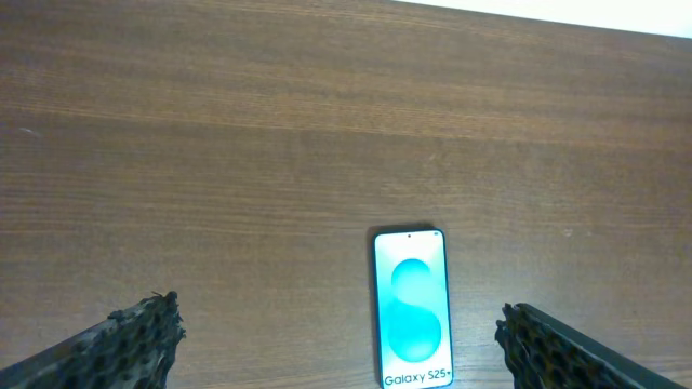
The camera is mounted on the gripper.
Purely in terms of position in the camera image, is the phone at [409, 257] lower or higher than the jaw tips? Higher.
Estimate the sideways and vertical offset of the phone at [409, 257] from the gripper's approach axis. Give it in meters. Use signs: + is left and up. -0.063, -0.139
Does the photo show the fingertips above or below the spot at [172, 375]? Above.
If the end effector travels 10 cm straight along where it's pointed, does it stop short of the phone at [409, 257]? Yep.
